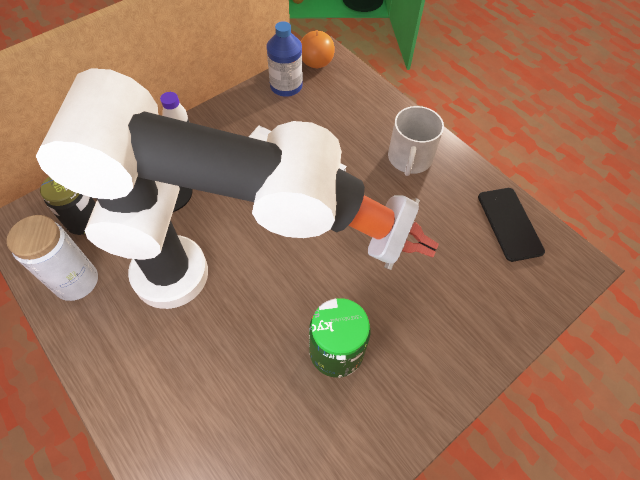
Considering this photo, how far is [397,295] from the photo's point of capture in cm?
79.9

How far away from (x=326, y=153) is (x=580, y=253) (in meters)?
0.552

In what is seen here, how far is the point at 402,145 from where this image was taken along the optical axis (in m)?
0.877

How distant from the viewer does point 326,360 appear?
0.662 meters

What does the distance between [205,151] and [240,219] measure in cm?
36.4

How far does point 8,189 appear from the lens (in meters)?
1.063

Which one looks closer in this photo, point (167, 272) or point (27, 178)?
point (167, 272)

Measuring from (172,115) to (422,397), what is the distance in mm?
628

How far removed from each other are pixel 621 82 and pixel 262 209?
223.6 centimetres

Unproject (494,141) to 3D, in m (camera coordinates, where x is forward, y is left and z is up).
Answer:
(1.959, -0.705, 0.398)

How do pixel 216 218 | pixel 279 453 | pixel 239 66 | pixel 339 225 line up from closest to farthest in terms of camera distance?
pixel 339 225, pixel 279 453, pixel 216 218, pixel 239 66

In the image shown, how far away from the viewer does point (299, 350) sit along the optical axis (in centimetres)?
74.9

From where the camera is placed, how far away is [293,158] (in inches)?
20.75

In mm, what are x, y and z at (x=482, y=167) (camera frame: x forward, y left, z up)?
(939, -315, 140)

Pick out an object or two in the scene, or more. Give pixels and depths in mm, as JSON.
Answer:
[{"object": "phone", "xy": [511, 225], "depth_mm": 863}]

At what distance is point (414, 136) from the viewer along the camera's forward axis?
96.2cm

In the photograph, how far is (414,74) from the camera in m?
2.151

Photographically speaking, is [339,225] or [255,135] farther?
[255,135]
